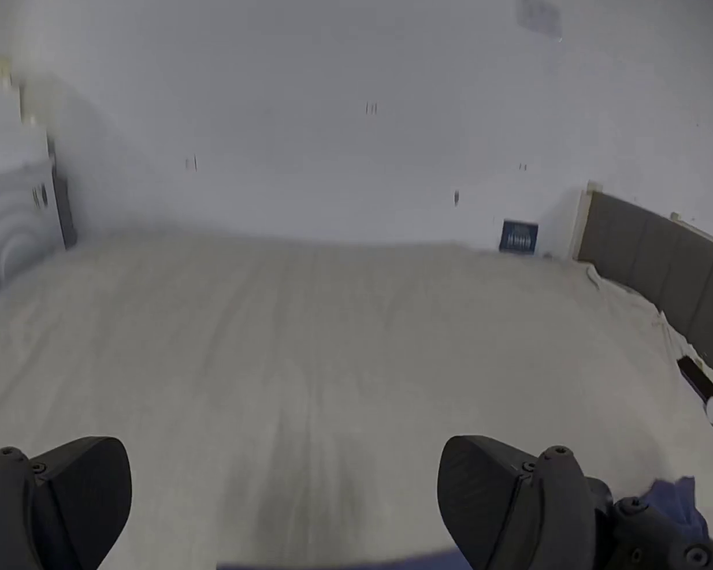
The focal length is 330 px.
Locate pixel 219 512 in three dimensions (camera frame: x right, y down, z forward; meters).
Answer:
(-0.132, 0.246, 0.273)

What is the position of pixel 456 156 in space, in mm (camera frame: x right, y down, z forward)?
(381, -459, 1121)

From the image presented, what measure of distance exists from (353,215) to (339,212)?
0.053 metres

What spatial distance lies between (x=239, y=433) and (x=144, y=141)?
1.148 metres

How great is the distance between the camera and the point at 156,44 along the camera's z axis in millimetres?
821

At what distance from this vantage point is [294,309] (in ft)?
2.207

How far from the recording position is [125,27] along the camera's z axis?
2.488ft

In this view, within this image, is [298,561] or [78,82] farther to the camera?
[78,82]

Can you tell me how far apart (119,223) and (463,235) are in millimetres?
1399

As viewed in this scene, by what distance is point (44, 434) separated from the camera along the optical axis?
0.269 meters

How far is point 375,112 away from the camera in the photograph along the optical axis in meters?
1.034

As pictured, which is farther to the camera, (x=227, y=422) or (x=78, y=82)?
(x=78, y=82)

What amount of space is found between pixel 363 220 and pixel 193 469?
3.316 ft

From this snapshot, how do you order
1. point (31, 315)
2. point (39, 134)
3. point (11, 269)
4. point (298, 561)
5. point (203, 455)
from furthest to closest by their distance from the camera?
point (39, 134) > point (11, 269) > point (31, 315) > point (203, 455) > point (298, 561)

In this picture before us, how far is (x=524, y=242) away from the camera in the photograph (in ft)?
4.204

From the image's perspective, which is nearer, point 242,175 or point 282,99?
point 282,99

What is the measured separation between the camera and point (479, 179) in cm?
116.4

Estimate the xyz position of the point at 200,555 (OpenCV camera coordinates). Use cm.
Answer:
(-13.6, 27.1, 22.3)

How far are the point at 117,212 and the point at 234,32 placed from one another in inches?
33.57

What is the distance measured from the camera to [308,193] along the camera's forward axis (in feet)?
3.711

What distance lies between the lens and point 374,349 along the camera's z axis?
1.888ft

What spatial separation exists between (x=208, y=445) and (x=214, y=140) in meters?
1.033

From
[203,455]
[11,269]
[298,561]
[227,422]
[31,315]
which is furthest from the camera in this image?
[11,269]
